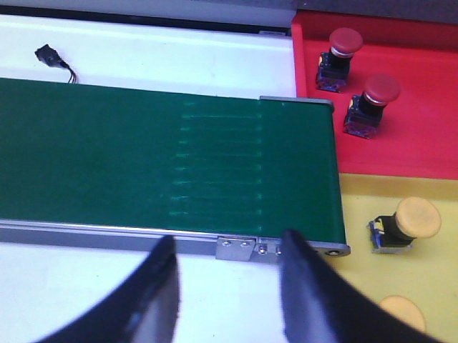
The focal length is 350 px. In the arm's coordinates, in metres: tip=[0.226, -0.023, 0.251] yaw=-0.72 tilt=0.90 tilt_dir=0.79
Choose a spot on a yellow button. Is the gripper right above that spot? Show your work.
Yellow button: at (417, 216)
Where the gripper would land: (215, 335)
Error right in the picture ≈ 0.173 m
Error up in the picture ≈ 0.085 m
Picture right, in the arm's axes = (cos(yaw), sin(yaw)) = (cos(-0.72), sin(-0.72)) = (0.752, -0.659)
Picture up, in the arm's axes = (-sin(yaw), cos(yaw)) = (0.659, 0.752)
Move = error right · picture right + error up · picture up = 0.173 · (0.752, -0.659) + 0.085 · (0.659, 0.752) = (0.186, -0.050) m
Goal = tip + move = (0.226, -0.023) + (0.186, -0.050) = (0.412, -0.073) m
Length of the move = √(0.186² + (-0.050)²) = 0.193 m
Lined up (within 0.02 m)? 0.193 ≥ 0.02, so no
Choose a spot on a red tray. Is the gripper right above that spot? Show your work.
Red tray: at (413, 144)
Where the gripper would land: (215, 335)
Error right in the picture ≈ 0.240 m
Error up in the picture ≈ 0.208 m
Picture right, in the arm's axes = (cos(yaw), sin(yaw)) = (cos(-0.72), sin(-0.72)) = (0.752, -0.659)
Picture up, in the arm's axes = (-sin(yaw), cos(yaw)) = (0.659, 0.752)
Move = error right · picture right + error up · picture up = 0.240 · (0.752, -0.659) + 0.208 · (0.659, 0.752) = (0.318, -0.002) m
Goal = tip + move = (0.226, -0.023) + (0.318, -0.002) = (0.544, -0.025) m
Length of the move = √(0.318² + (-0.002)²) = 0.318 m
Lined up (within 0.02 m)? 0.318 ≥ 0.02, so no
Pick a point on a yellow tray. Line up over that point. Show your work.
Yellow tray: at (422, 274)
Where the gripper would land: (215, 335)
Error right in the picture ≈ 0.208 m
Error up in the picture ≈ 0.054 m
Picture right, in the arm's axes = (cos(yaw), sin(yaw)) = (cos(-0.72), sin(-0.72)) = (0.752, -0.659)
Picture up, in the arm's axes = (-sin(yaw), cos(yaw)) = (0.659, 0.752)
Move = error right · picture right + error up · picture up = 0.208 · (0.752, -0.659) + 0.054 · (0.659, 0.752) = (0.192, -0.096) m
Goal = tip + move = (0.226, -0.023) + (0.192, -0.096) = (0.418, -0.119) m
Length of the move = √(0.192² + (-0.096)²) = 0.215 m
Lined up to begin with (within 0.02 m)? 0.215 ≥ 0.02, so no
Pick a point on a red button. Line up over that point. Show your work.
Red button: at (346, 39)
Where the gripper would land: (215, 335)
Error right in the picture ≈ 0.144 m
Error up in the picture ≈ 0.297 m
Picture right, in the arm's axes = (cos(yaw), sin(yaw)) = (cos(-0.72), sin(-0.72)) = (0.752, -0.659)
Picture up, in the arm's axes = (-sin(yaw), cos(yaw)) = (0.659, 0.752)
Move = error right · picture right + error up · picture up = 0.144 · (0.752, -0.659) + 0.297 · (0.659, 0.752) = (0.304, 0.128) m
Goal = tip + move = (0.226, -0.023) + (0.304, 0.128) = (0.530, 0.105) m
Length of the move = √(0.304² + 0.128²) = 0.330 m
Lined up to begin with (within 0.02 m)? 0.330 ≥ 0.02, so no
